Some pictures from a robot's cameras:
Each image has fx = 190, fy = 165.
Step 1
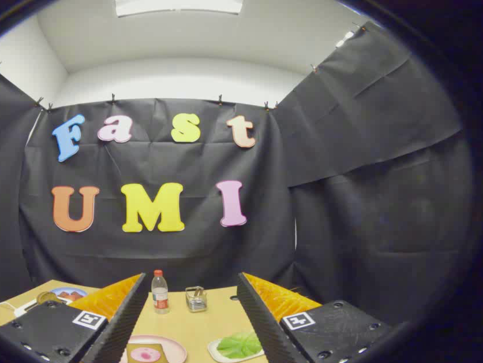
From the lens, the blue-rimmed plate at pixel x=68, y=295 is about 0.36 m away.
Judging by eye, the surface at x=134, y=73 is 1.12 m from the camera.
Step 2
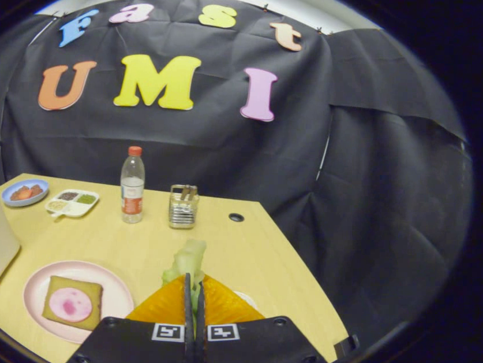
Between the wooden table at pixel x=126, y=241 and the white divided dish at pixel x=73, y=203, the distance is 0.26 m.
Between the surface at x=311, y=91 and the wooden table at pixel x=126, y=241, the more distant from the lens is the surface at x=311, y=91.
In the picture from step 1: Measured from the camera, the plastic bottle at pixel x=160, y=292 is 0.52 m away.
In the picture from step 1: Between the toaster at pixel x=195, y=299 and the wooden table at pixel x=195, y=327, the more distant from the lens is the toaster.
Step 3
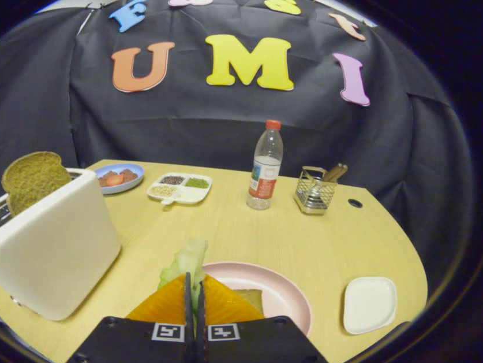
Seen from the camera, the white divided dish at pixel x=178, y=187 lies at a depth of 0.48 m.
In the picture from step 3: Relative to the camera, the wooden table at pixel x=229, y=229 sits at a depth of 0.37 m.
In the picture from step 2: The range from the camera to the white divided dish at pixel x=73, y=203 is 0.39 m.
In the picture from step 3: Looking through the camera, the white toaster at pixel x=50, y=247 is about 0.10 m away.
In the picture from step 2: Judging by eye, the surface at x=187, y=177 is 0.84 m from the camera.
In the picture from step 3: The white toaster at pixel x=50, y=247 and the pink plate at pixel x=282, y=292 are 0.30 m apart.
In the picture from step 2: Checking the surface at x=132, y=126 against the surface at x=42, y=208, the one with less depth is the surface at x=42, y=208.
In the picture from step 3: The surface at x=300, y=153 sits 0.78 m from the camera.
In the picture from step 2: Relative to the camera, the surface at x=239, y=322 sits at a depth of 0.06 m.
